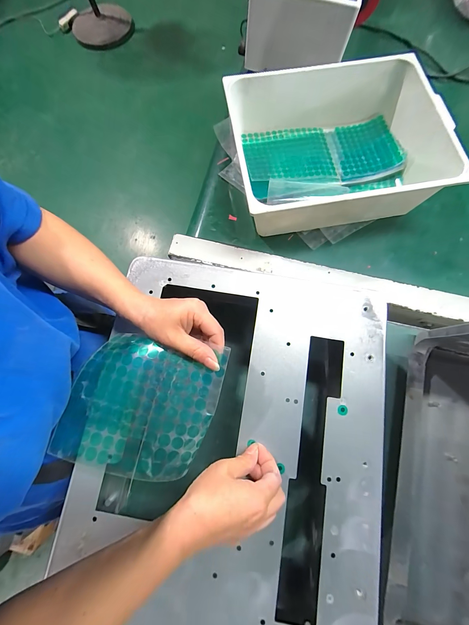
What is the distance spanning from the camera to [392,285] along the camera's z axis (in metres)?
0.45

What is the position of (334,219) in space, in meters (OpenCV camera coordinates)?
(0.183, -0.171, 0.445)

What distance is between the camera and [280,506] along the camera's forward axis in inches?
10.36

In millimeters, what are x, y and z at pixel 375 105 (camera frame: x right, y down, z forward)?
(286, -420, 479)

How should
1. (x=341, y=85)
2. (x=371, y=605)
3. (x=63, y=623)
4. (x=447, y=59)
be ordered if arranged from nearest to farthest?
(x=63, y=623), (x=371, y=605), (x=341, y=85), (x=447, y=59)

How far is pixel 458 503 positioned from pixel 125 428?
1.649ft

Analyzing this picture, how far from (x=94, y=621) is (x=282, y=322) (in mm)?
296

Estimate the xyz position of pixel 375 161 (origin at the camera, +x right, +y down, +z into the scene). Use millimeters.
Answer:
(290, -310, 490)

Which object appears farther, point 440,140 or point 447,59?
point 447,59

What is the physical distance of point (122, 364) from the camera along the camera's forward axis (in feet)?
0.90

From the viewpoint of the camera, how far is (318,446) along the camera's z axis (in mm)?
415

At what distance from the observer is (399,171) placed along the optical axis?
1.572 feet

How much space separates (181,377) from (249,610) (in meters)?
0.25

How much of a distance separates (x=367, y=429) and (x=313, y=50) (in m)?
0.81

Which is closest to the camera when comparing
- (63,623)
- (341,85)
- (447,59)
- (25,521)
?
(63,623)

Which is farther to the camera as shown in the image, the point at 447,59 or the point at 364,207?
the point at 447,59

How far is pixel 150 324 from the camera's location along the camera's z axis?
25.7cm

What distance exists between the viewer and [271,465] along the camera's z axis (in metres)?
0.27

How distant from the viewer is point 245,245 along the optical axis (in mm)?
479

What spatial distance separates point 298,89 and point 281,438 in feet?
1.93

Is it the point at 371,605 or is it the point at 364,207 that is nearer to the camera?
the point at 371,605

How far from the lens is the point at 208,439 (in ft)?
1.29

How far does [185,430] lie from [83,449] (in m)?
0.10
